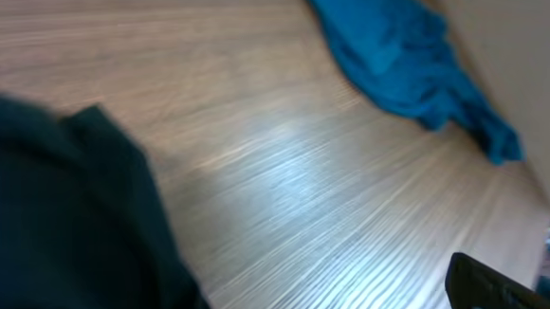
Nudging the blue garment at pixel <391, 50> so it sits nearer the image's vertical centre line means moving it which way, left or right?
Left
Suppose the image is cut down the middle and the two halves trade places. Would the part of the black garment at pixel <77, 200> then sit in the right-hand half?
Yes
